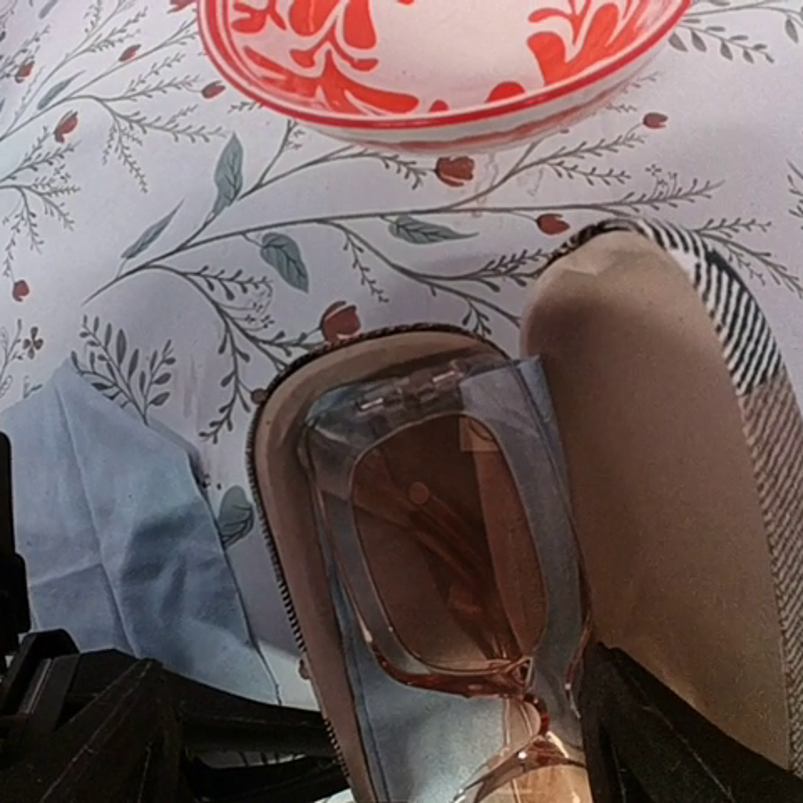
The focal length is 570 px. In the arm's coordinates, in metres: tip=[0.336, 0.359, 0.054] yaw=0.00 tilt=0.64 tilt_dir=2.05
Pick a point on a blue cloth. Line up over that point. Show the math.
Blue cloth: pixel (119, 542)
Going straight down, the gripper lands at: (400, 666)
Offset right in the image ~ -0.103 m
Offset up in the image ~ 0.017 m
Image right, in the arm's axes = (cos(yaw), sin(yaw)) = (cos(0.00), sin(0.00)) = (1.000, 0.000)
Image up, in the arm's axes = (-sin(yaw), cos(yaw)) = (0.000, 1.000)
Move = offset right * image right + offset up * image up = -0.103 * (1.000, 0.000) + 0.017 * (0.000, 1.000) = (-0.103, 0.017) m
Target = tip + move = (0.336, 0.359) + (-0.103, 0.017) = (0.233, 0.376) m
Length of the move = sqrt((-0.103)**2 + 0.017**2) = 0.104 m
Lined up before moving (within 0.02 m)? 0.104 >= 0.02, so no
